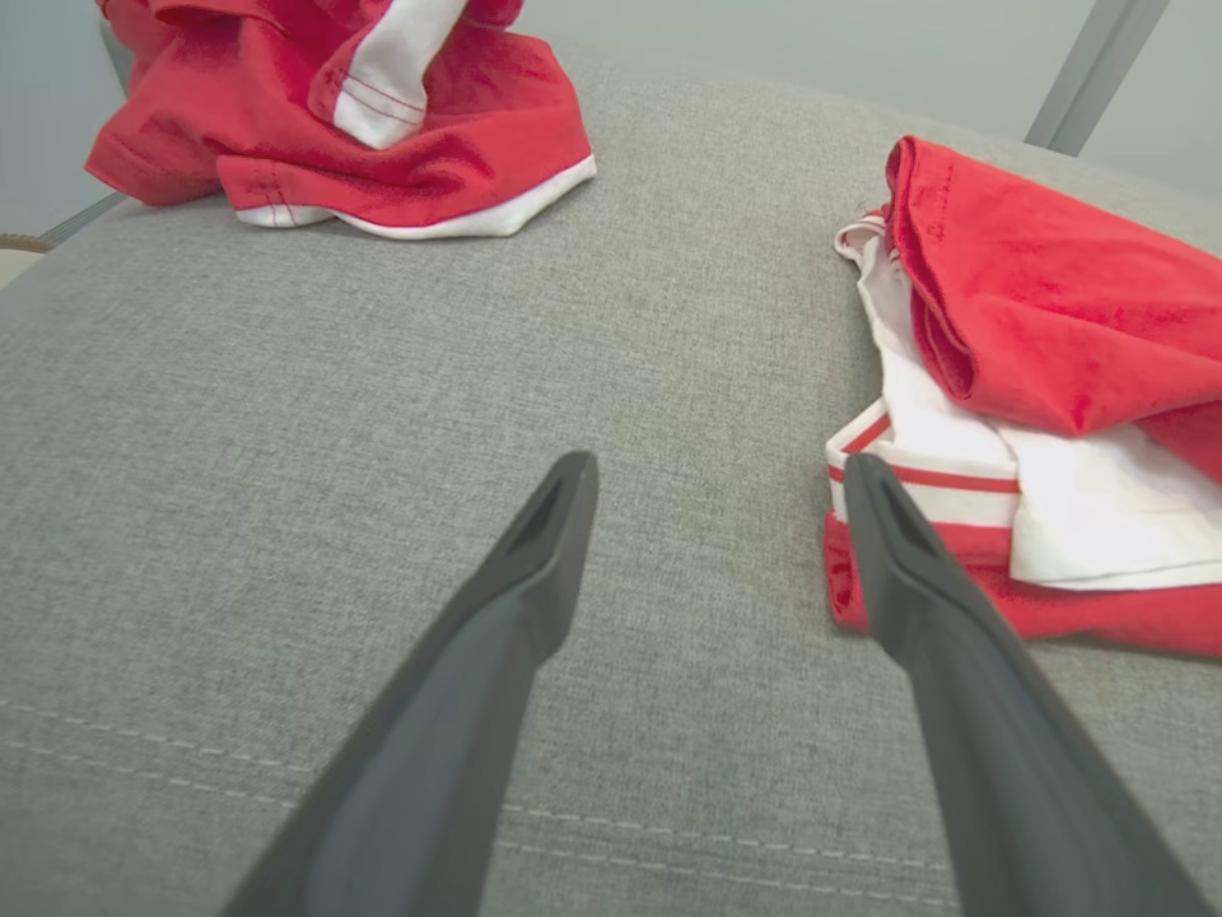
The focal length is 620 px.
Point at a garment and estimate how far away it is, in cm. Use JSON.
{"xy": [376, 112], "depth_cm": 20.1}
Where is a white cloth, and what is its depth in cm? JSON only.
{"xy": [1128, 524], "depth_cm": 16.5}
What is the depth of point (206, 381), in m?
0.168
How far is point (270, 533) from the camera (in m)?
0.148
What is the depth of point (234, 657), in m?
0.135
